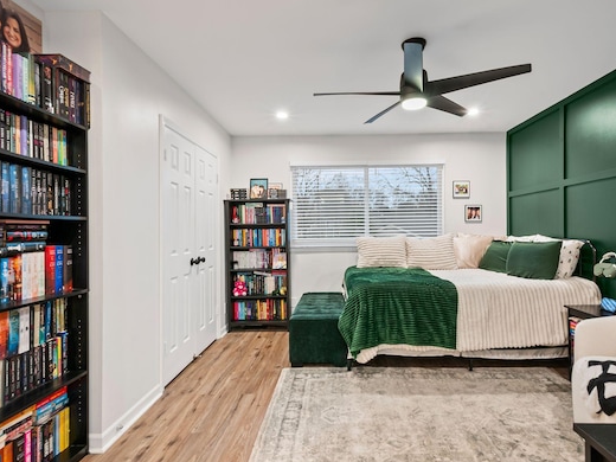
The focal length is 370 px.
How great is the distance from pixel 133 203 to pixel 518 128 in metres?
4.52

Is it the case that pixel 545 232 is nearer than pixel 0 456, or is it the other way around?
pixel 0 456

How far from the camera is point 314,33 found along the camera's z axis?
236cm

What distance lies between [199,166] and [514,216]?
155 inches

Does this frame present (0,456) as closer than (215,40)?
Yes

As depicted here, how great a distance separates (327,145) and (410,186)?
1251 mm

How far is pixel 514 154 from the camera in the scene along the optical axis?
4.80m

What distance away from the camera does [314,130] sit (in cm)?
475

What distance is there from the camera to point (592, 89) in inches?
132

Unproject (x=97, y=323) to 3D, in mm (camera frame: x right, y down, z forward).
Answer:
(-1154, 510, 2016)

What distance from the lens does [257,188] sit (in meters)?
4.74

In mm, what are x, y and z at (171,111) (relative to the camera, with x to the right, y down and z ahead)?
(-1104, -960, 2981)

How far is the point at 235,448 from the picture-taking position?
2.02 m

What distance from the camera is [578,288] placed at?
3155 millimetres

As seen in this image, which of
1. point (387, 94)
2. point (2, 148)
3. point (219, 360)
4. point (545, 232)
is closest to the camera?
point (2, 148)

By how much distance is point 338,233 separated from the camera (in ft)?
16.5

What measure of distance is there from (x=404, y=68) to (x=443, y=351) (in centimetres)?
224

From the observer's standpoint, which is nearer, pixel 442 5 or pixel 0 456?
pixel 0 456

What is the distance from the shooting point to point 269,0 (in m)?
2.01

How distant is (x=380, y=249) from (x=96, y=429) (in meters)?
3.27

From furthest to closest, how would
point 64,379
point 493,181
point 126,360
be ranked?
point 493,181
point 126,360
point 64,379

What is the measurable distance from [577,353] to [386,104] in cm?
263

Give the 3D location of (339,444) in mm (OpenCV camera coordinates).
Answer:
(171, 1169, 2029)
